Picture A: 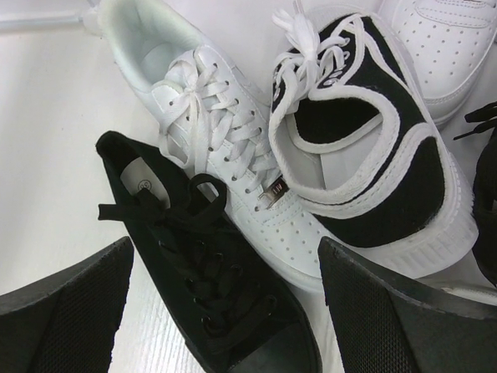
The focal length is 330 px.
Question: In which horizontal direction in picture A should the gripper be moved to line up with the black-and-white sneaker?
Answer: Right.

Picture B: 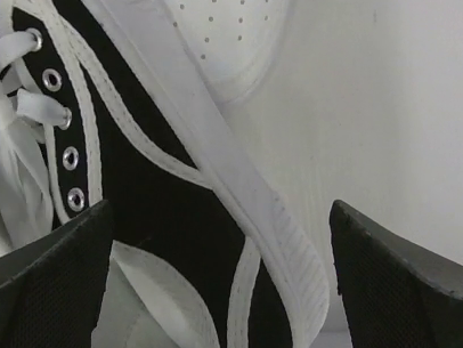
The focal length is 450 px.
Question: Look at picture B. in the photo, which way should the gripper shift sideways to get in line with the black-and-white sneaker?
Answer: Left.

